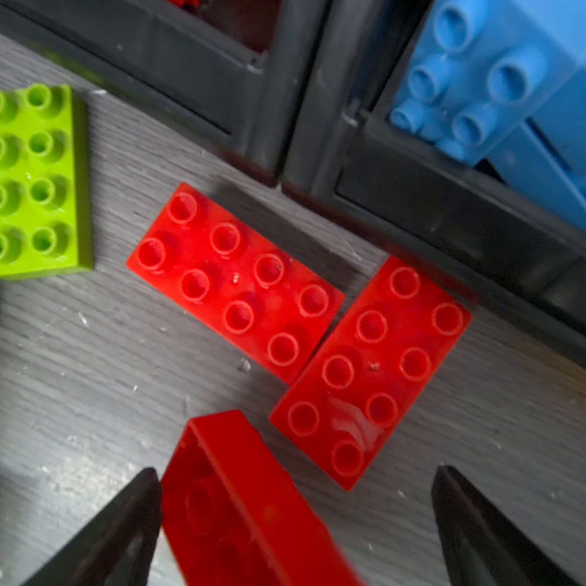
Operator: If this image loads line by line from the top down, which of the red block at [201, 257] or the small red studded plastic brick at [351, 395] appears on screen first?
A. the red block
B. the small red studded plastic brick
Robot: A. the red block
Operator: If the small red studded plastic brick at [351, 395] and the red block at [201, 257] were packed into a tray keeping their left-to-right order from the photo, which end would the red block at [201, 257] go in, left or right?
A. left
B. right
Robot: A. left
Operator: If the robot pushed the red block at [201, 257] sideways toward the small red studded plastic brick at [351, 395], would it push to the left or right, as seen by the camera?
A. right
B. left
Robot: A. right
